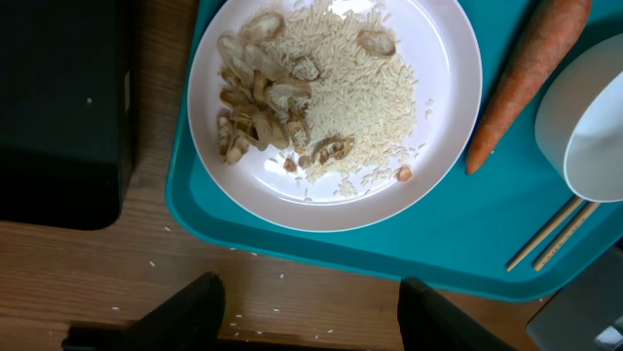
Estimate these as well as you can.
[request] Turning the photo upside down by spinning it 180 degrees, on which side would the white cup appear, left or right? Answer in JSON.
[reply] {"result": "left"}
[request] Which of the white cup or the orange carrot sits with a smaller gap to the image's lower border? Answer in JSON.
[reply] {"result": "the white cup"}
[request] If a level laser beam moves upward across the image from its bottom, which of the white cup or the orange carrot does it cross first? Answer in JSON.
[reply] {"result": "the white cup"}
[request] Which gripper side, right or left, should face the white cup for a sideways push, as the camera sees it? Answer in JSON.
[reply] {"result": "right"}
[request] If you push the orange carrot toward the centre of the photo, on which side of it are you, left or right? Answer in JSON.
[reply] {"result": "right"}
